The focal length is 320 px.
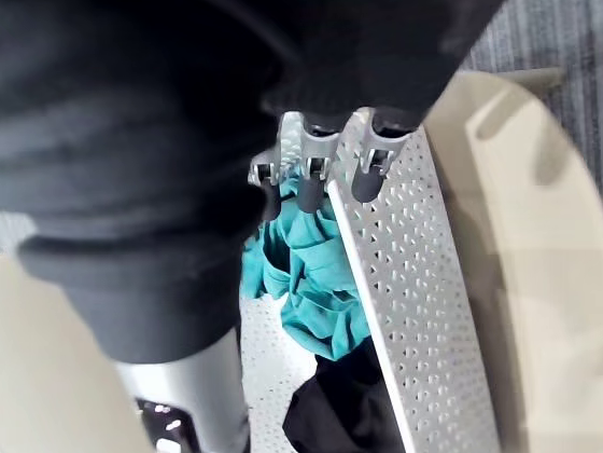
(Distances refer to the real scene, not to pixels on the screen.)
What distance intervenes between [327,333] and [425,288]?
0.372 ft

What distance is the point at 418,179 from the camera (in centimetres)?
22.2

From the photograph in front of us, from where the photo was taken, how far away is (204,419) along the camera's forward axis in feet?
0.21

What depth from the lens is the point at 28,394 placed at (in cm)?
32.7

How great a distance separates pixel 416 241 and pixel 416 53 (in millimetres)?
159

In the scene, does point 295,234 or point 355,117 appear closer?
point 355,117

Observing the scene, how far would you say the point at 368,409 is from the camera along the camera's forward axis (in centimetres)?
28.8

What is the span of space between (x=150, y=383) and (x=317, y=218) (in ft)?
0.66

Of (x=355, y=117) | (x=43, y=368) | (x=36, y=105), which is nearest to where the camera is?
(x=36, y=105)

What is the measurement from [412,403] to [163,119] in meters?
0.19

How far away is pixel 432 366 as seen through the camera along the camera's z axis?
195mm

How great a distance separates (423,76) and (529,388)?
27.4cm

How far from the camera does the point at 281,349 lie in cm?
37.0

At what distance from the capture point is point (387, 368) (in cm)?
17.1

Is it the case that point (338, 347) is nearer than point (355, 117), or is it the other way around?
point (355, 117)

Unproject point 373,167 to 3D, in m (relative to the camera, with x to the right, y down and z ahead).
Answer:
(0.030, -0.025, 0.141)

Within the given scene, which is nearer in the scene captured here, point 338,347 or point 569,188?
point 569,188

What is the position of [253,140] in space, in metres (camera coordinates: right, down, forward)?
(-0.008, -0.014, 0.055)

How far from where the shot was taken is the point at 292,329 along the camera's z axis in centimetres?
31.1

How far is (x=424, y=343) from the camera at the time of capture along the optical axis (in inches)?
7.63

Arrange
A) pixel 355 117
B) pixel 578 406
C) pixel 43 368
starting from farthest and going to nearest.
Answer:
pixel 43 368 → pixel 578 406 → pixel 355 117

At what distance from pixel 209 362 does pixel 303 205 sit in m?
0.12

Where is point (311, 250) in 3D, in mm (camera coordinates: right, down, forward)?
(8, 20, 258)
